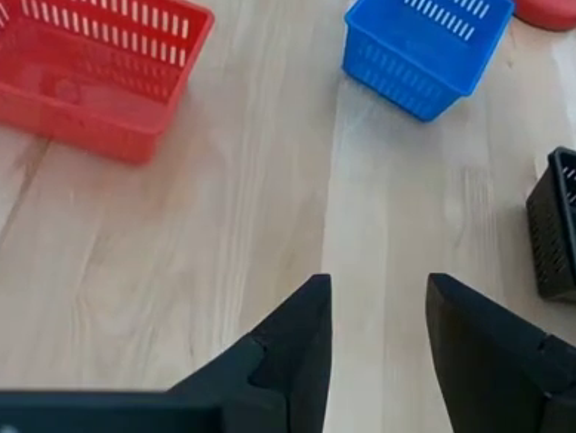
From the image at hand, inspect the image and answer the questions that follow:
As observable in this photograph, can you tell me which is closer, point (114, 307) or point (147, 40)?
point (114, 307)

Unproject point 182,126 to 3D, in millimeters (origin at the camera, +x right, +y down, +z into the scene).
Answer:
(-74, -64, 348)

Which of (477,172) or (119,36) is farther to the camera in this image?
(477,172)

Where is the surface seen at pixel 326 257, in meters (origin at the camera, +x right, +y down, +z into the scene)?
(0.027, 0.027, 0.323)

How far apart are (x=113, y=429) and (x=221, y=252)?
0.275 meters

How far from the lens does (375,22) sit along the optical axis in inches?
17.17

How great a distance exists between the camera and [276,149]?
0.356 m

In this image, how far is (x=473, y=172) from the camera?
15.25 inches

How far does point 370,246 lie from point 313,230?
0.043 m

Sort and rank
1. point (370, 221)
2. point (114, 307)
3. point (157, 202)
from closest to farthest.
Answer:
point (114, 307), point (157, 202), point (370, 221)

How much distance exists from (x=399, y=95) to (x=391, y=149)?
4.7cm

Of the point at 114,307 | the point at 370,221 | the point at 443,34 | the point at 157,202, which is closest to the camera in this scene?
the point at 114,307

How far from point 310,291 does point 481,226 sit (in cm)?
30.7

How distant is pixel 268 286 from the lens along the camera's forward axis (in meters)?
0.305

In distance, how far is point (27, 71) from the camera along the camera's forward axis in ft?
1.118

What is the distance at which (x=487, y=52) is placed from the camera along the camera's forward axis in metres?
0.369

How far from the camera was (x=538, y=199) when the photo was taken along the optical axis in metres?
0.354

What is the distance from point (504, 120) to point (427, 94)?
10.7cm

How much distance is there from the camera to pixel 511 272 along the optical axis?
348mm

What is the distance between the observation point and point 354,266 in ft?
1.065

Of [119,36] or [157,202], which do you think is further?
[119,36]

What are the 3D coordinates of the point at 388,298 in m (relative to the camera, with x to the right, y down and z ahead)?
(0.068, 0.055, 0.318)

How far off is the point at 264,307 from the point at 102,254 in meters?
0.101
